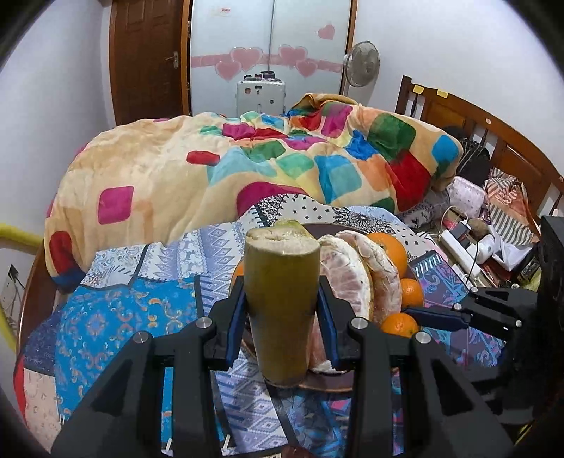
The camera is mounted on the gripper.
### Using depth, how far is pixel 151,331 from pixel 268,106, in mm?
1575 mm.

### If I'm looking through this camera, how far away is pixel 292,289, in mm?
88 mm.

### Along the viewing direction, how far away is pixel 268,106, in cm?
140.1 cm.

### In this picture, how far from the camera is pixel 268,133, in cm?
76.9 cm.

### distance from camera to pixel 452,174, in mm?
562 mm.

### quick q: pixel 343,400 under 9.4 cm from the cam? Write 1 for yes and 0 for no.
0

